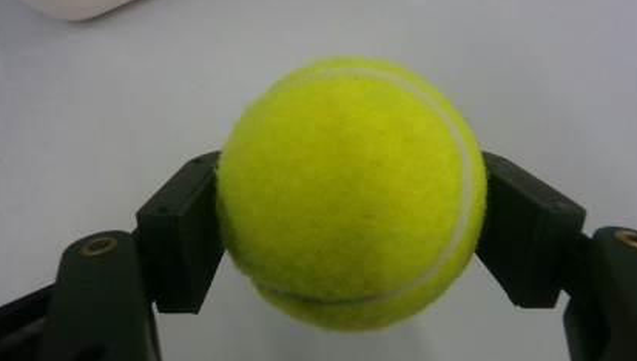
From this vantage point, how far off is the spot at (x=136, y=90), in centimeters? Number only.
20.4

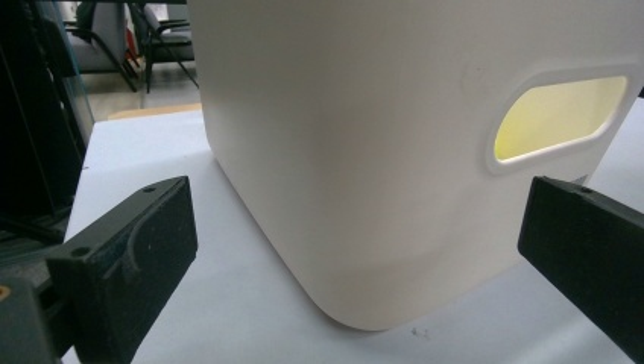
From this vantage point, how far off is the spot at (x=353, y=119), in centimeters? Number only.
11.1

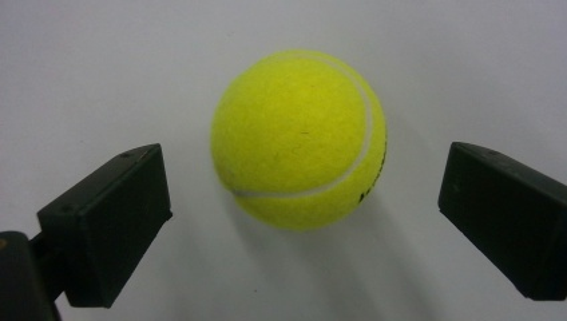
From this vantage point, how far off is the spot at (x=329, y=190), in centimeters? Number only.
8.9

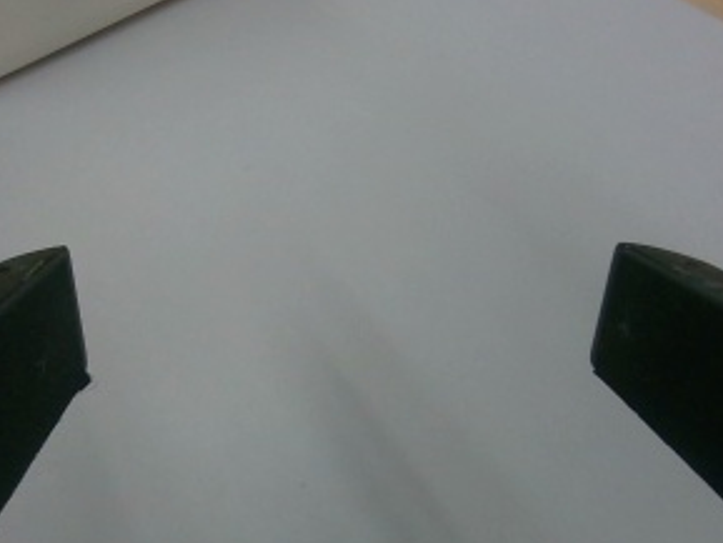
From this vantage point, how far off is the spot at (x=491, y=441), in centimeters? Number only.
18.3

